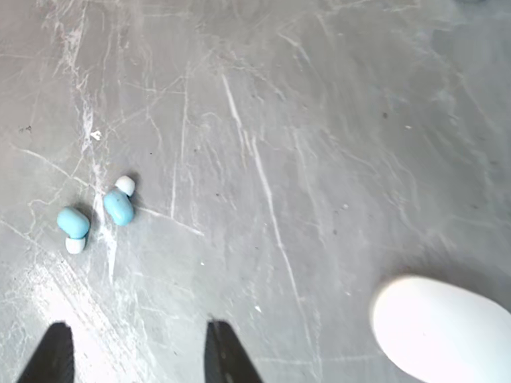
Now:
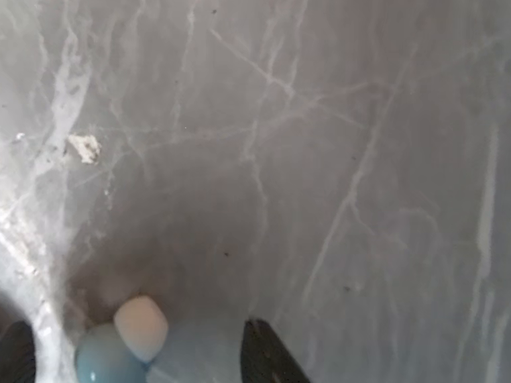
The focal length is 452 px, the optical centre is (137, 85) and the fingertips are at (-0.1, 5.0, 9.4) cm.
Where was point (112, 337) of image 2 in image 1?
[116, 191]
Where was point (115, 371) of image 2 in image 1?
[118, 200]
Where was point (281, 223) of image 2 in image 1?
[166, 136]
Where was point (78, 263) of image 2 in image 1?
[102, 176]
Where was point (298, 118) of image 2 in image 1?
[161, 99]
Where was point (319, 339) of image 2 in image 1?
[192, 173]
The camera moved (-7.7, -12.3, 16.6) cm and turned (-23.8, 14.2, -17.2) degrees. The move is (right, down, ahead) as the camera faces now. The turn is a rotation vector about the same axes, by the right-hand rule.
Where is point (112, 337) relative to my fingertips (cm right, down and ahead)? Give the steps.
Same point in image 1: (116, 191)
Lens distortion: small
With the camera's turn undone = (116, 191) rotated by (23.8, -14.2, 17.2) degrees = (-3, -26)
Shift in y = -26 - 337 = -363 px
Pixels from centre = -26 - 85 = -111 px
Depth = (focal length · move down - pixels from centre · move ahead) / shift = (452 · (-12.3) - (-111) · 16.6) / (-363) = (-5559.6 - (-1842.6)) / (-363) = -3717 / (-363) = 10.2 cm
Right of the camera ≈ -0.6 cm
Down from the camera ≈ 5.3 cm
Offset = (right, down, depth) - fingertips = (-0.6, 5.3, 10.2) - (-0.1, 5.0, 9.4) = (-0.5, 0.3, 0.8) cm
Is that point where the fingertips would close? maybe
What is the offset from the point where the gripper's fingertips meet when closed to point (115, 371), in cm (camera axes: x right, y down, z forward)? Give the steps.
Same point in image 1: (118, 200)
Lens distortion: small
With the camera's turn undone = (118, 200) rotated by (23.8, -14.2, 17.2) degrees = (-3, -17)
Shift in y = -17 - 371 = -388 px
Pixels from centre = -17 - 85 = -102 px
Depth = (focal length · move down - pixels from centre · move ahead) / shift = (452 · (-12.3) - (-102) · 16.6) / (-388) = (-5559.6 - (-1693.2)) / (-388) = -3866.4 / (-388) = 10.0 cm
Right of the camera ≈ -0.5 cm
Down from the camera ≈ 5.9 cm
Offset = (right, down, depth) - fingertips = (-0.5, 5.9, 10.0) - (-0.1, 5.0, 9.4) = (-0.4, 0.9, 0.6) cm
Is that point where the fingertips would close? maybe
